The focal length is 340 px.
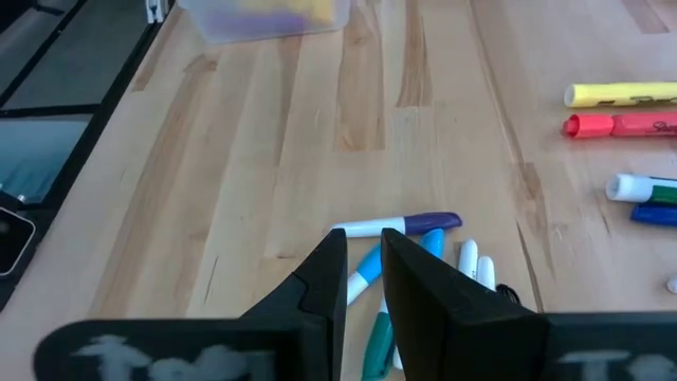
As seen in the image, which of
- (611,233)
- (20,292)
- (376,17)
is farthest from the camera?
(376,17)

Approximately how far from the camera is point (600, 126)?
251mm

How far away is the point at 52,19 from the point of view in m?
2.143

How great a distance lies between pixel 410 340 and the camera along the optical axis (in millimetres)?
80

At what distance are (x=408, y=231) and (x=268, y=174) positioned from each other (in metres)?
0.123

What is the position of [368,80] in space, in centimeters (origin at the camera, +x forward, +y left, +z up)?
(32.7, -3.1, 10.3)

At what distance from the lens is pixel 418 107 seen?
0.302 meters

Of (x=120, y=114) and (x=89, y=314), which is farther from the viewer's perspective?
(x=120, y=114)

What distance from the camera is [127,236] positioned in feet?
0.871

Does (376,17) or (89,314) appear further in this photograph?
(376,17)

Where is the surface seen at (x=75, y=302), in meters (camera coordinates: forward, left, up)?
(0.241, 0.183, -0.079)

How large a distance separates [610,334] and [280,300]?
0.157 ft

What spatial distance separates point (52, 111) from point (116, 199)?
184.0cm

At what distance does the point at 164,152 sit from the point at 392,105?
0.208m

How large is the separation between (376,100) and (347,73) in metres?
0.047

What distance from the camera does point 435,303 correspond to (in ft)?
0.217

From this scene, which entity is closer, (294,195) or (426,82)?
(294,195)

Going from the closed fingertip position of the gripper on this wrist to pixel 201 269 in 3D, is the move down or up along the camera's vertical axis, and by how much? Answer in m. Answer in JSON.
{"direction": "down", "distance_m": 0.037}

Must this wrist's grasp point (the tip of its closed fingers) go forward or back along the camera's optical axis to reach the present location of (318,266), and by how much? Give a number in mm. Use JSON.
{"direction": "back", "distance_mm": 31}

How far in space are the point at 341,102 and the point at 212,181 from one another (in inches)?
5.25

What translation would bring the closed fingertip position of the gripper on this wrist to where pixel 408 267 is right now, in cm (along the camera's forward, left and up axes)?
(-2.9, -0.6, 0.1)

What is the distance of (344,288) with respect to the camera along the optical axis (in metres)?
0.082

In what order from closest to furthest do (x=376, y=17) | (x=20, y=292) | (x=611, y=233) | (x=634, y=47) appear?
(x=611, y=233), (x=20, y=292), (x=634, y=47), (x=376, y=17)

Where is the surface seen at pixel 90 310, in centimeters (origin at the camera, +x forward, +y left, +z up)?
(23.6, 16.9, -8.3)

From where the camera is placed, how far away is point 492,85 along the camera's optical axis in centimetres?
30.5

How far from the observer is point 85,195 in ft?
0.960

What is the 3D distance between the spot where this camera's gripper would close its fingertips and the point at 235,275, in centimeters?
15.6
